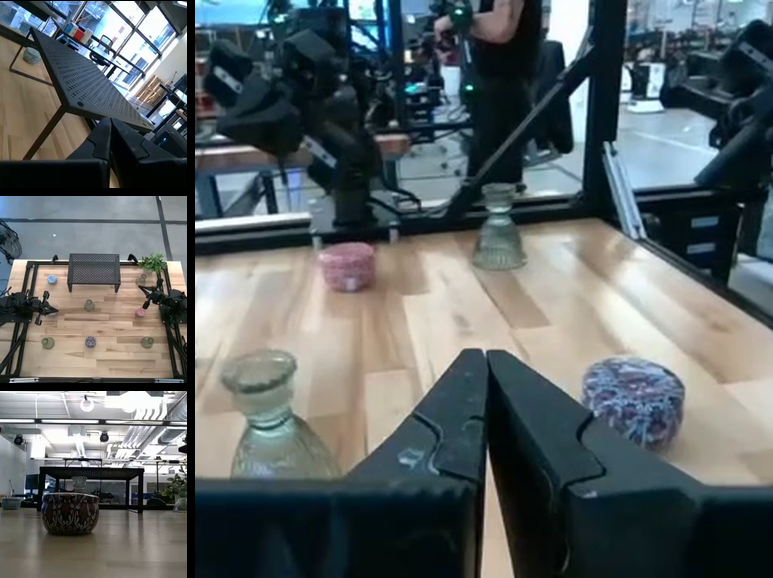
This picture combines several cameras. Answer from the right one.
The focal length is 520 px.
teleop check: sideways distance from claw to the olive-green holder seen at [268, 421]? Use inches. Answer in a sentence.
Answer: The sideways correction needed to align the end effector with the olive-green holder seen at [268, 421] is 4.0 inches left.
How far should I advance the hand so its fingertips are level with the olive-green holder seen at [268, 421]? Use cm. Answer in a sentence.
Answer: Only counting the approach direction, the olive-green holder seen at [268, 421] is forward of the fingertip plane by 14.2 centimeters.
